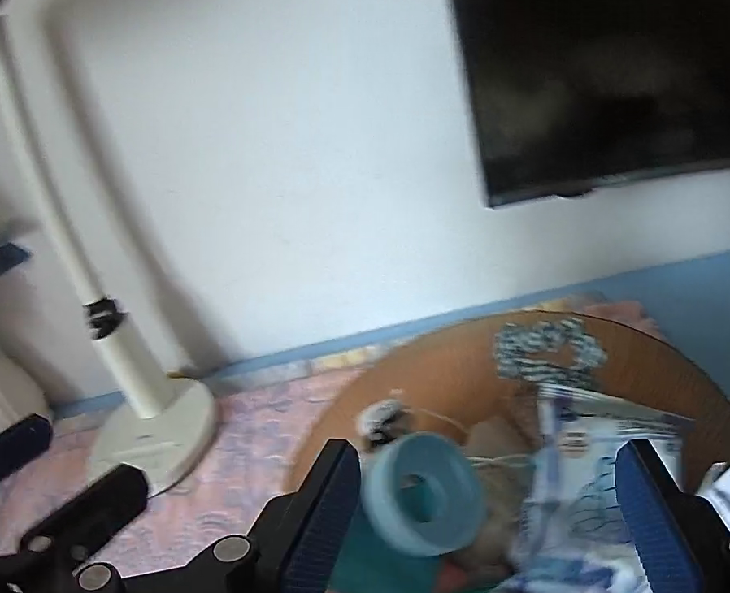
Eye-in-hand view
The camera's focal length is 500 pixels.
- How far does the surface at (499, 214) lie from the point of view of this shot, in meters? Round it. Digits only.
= 0.42
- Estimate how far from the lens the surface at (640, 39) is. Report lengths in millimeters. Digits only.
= 236
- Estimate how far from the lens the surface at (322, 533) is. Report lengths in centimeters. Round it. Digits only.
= 9
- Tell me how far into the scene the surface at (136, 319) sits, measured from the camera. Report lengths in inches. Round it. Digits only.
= 20
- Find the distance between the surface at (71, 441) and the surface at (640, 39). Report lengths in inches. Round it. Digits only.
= 26
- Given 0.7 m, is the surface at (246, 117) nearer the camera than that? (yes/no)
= yes
